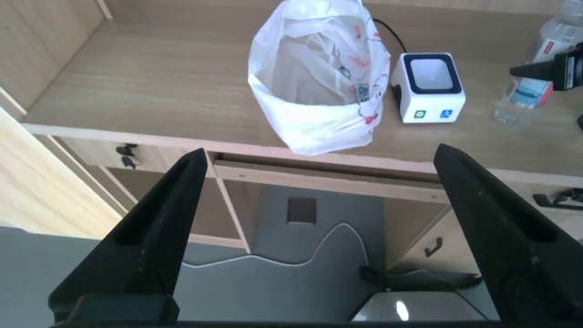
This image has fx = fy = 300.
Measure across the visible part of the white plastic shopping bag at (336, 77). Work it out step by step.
True size ≈ 20.8 cm
Opposite edges: (249, 77), (388, 77)
Size in pixels = 388 − 249 = 139 px
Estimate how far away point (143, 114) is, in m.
0.514
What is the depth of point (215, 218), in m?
1.028
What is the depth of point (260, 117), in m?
0.514
